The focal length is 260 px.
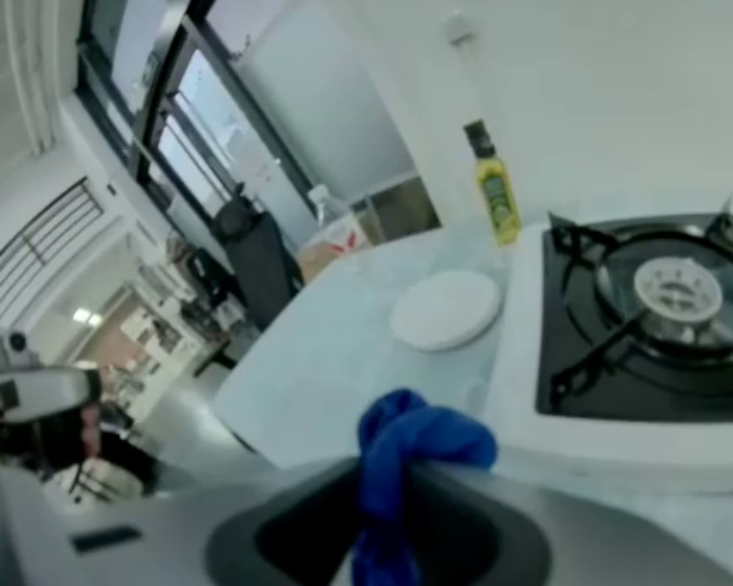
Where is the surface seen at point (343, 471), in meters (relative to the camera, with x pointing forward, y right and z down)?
(0.082, -0.010, 0.067)

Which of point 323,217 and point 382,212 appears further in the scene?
point 382,212

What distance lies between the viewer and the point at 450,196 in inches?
42.74

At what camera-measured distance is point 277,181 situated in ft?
6.368

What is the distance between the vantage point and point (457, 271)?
39.5 cm

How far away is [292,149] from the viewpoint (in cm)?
170.2

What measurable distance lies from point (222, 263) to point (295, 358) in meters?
3.040

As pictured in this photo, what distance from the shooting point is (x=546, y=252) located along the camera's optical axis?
221 millimetres

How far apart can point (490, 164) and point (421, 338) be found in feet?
0.948

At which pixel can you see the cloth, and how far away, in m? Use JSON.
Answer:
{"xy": [408, 442], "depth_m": 0.095}

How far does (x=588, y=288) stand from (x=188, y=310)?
430.9 centimetres

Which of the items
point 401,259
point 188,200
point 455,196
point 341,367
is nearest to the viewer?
point 341,367

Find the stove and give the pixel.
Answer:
(682, 331)

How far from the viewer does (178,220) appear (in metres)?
3.035

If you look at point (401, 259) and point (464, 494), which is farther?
point (401, 259)

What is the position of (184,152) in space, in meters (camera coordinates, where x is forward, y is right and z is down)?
(2.150, -1.785, -1.433)

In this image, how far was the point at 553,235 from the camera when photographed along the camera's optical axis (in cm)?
23.3

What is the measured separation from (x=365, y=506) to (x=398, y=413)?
0.142 ft

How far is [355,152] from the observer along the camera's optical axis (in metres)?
1.522
